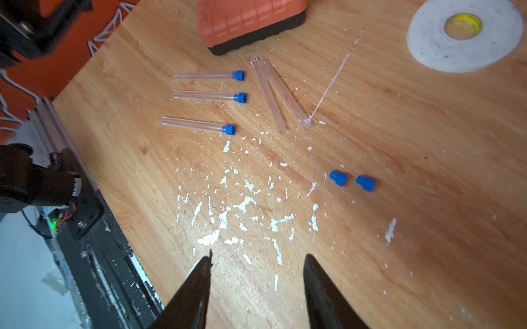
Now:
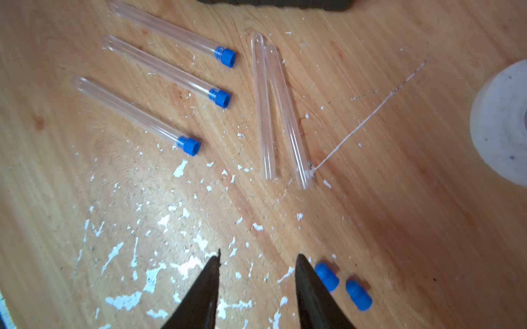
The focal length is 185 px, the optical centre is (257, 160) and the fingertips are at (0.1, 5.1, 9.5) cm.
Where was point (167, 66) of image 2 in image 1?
[206, 93]
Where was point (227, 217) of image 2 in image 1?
[262, 165]
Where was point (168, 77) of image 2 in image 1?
[208, 99]
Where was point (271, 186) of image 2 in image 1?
[285, 136]
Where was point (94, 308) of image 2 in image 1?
[191, 249]
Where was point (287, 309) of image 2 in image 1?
[319, 212]
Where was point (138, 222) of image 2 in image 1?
[208, 186]
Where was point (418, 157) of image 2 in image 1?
[380, 83]
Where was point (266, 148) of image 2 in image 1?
[275, 116]
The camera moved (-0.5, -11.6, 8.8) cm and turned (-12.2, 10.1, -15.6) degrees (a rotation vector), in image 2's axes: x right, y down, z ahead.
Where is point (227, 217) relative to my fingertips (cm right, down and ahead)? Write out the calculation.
Match in image 1: (262, 165)
Lens distortion: small
Corrected for the turn = (262, 165) rotated by (12.2, -10.1, 15.6) degrees = (233, 122)
Parallax in y = 122 - 217 = -95 px
Pixels from centre = 122 - 160 = -38 px
Depth = (focal length * move down - pixels from centre * move ahead) / parallax = (185 * (-11.6) - (-38) * 8.8) / (-95) = (-2146 - (-334.4)) / (-95) = -1811.6 / (-95) = 19.1 cm
Right of the camera ≈ -3.1 cm
Down from the camera ≈ 5.5 cm
From the fingertips = (right, down, depth) - fingertips = (-3.1, 5.5, 19.1) - (0.1, 5.1, 9.5) = (-3.2, 0.4, 9.6) cm
Would the fingertips close on that exact spot? no
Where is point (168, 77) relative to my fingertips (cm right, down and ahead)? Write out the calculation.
Match in image 1: (208, 99)
Lens distortion: small
Corrected for the turn = (208, 99) rotated by (12.2, -10.1, 15.6) degrees = (191, 28)
Parallax in y = 28 - 77 = -49 px
Pixels from centre = 28 - 160 = -132 px
Depth = (focal length * move down - pixels from centre * move ahead) / parallax = (185 * (-11.6) - (-132) * 8.8) / (-49) = (-2146 - (-1161.6)) / (-49) = -984.4 / (-49) = 20.1 cm
Right of the camera ≈ -9.7 cm
Down from the camera ≈ -8.5 cm
From the fingertips = (right, down, depth) - fingertips = (-9.7, -8.5, 20.1) - (0.1, 5.1, 9.5) = (-9.8, -13.6, 10.6) cm
Would the fingertips close on that exact spot? no
